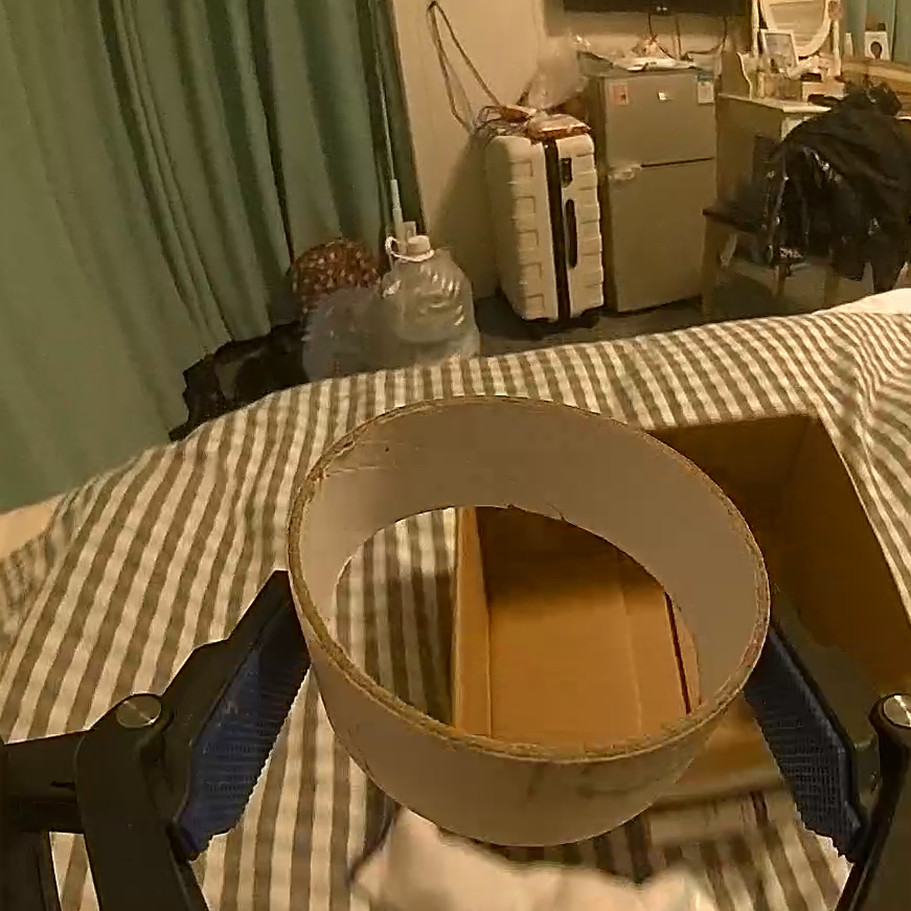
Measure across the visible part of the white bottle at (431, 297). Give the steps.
Real span ≈ 23.7 cm
Endpoints: (381, 301), (470, 295)
Span in the image = √((470 − 381)² + (301 − 295)²) = 89 px
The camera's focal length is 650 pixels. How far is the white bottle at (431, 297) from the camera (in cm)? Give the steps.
Distance = focal length × real span / span in the image = 650 × 23.7 / 89 = 173.1 cm
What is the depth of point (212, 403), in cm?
184.4
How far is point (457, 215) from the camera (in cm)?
216.0
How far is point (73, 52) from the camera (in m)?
1.231
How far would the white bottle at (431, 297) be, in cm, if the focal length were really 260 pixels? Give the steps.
Distance = focal length × real span / span in the image = 260 × 23.7 / 89 = 69.2 cm
